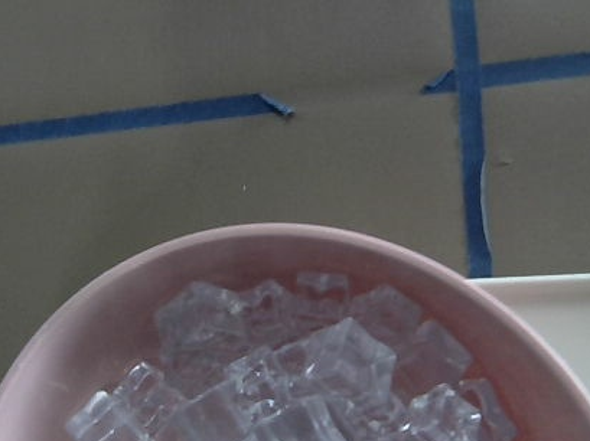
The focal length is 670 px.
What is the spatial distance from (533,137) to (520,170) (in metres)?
0.015

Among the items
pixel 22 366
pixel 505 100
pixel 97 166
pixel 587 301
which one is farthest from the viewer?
pixel 97 166

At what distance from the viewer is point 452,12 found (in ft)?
0.964

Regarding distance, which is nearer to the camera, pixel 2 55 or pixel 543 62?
pixel 543 62

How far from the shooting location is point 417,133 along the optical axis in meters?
0.292

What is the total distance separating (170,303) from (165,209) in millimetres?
68

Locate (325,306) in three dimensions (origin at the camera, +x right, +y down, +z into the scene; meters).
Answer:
(0.012, 0.033, 0.254)

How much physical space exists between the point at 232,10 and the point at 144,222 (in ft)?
0.350

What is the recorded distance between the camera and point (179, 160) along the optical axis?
0.313 metres

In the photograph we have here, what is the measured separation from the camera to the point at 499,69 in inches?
11.32

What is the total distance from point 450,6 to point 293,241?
12.9 cm

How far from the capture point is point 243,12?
31.3 centimetres

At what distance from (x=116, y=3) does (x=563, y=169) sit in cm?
21.9

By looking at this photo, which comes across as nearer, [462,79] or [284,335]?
[284,335]

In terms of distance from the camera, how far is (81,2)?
33.0 centimetres

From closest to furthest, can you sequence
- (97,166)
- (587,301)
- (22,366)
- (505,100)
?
(22,366) → (587,301) → (505,100) → (97,166)

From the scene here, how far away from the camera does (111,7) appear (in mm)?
326

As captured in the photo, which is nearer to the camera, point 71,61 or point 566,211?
point 566,211

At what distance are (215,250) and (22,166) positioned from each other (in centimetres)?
13.9

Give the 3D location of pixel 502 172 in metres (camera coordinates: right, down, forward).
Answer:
(0.087, -0.020, 0.283)

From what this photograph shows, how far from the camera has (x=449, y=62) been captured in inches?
11.50

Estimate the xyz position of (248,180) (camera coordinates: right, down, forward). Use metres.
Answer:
(-0.021, -0.018, 0.305)

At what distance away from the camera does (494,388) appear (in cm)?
24.6
